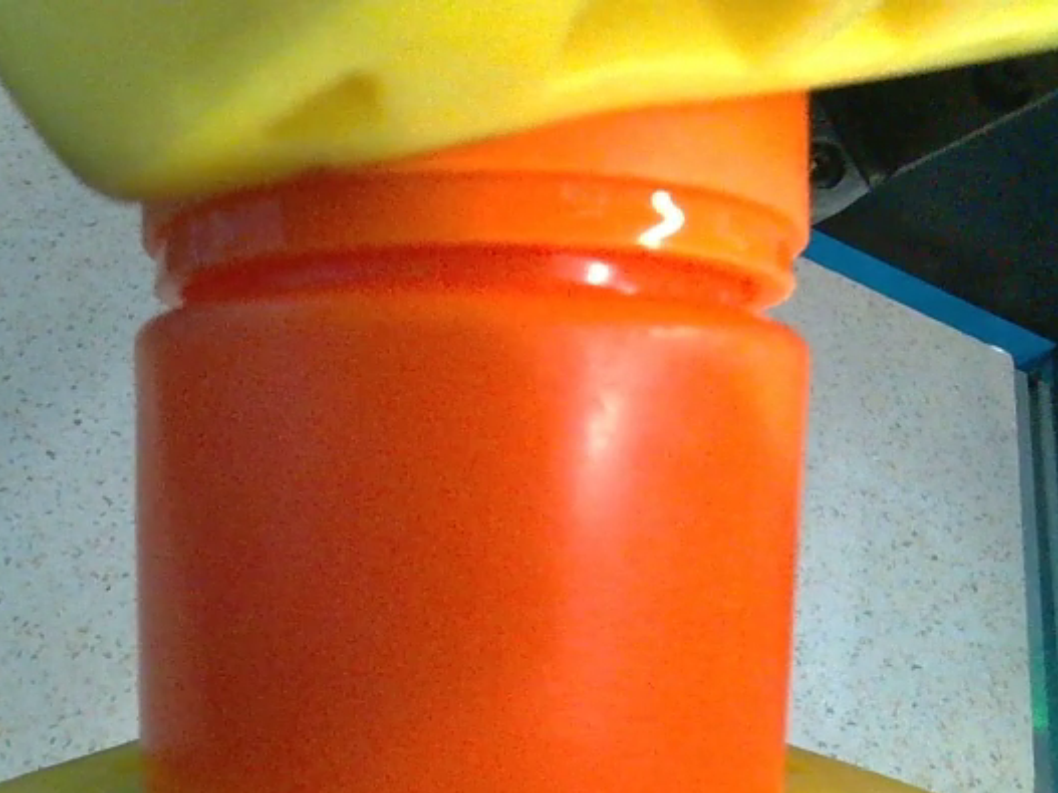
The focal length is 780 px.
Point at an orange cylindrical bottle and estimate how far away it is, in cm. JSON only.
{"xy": [472, 400], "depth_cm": 4.6}
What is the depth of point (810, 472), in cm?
43.2
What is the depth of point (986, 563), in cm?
42.2
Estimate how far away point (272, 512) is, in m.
0.049
